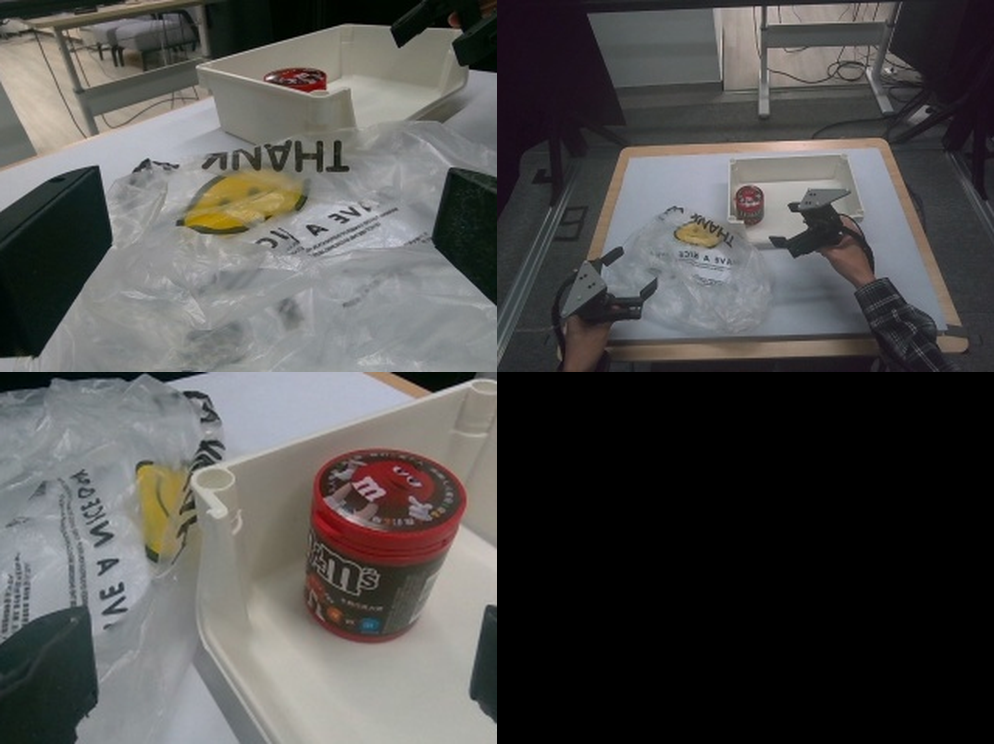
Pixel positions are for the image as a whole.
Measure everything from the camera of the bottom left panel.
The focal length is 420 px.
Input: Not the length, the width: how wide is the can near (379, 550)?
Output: approx. 2.3in
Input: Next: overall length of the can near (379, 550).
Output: approx. 3.6in
